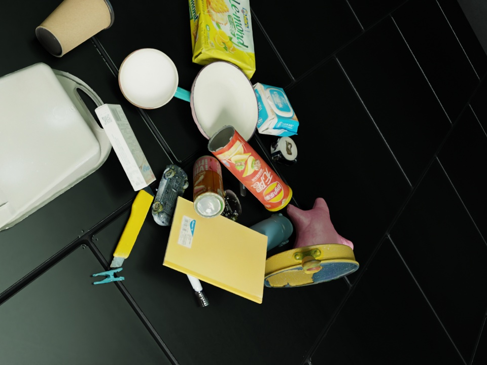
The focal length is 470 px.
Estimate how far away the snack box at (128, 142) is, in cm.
83.3
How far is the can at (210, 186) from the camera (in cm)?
89.7
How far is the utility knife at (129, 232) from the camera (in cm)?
83.3
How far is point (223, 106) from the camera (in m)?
1.004
